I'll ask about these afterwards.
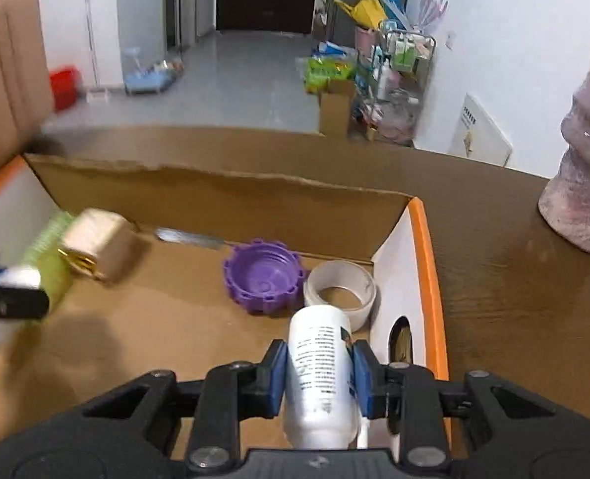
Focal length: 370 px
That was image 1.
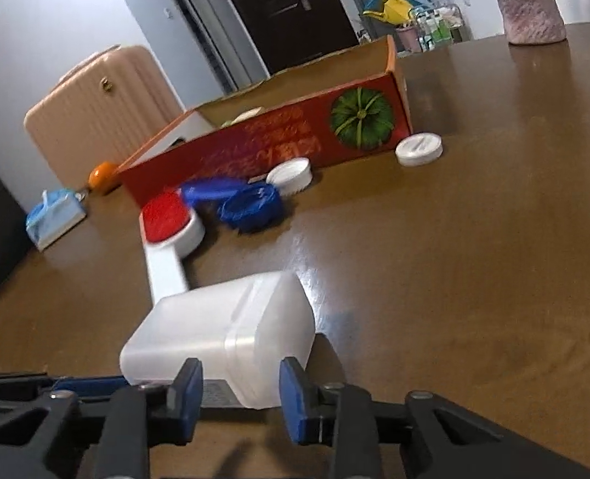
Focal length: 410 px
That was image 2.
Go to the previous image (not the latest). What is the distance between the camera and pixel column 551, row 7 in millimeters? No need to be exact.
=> It's roughly 622 mm from the lens.
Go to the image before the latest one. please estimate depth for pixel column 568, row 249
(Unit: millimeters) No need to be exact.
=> It's roughly 317 mm from the lens.
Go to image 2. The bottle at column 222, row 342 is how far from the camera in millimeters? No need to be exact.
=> Somewhere near 143 mm.
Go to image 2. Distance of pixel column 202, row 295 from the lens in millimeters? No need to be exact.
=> Estimated at 176 mm.
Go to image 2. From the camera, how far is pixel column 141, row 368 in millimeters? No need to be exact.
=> The depth is 157 mm.
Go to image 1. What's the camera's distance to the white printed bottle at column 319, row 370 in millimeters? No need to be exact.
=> Depth: 125 mm.
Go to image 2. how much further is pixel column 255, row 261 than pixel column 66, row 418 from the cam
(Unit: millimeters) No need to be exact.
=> by 226 mm
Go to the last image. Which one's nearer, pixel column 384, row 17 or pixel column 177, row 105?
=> Pixel column 177, row 105, it seems.
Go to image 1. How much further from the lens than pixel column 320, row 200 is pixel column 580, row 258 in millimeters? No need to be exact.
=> Around 62 mm deeper.
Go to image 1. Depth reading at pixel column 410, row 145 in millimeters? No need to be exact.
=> Depth: 1891 mm.
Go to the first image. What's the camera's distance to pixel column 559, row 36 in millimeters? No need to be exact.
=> I'd say 609 mm.
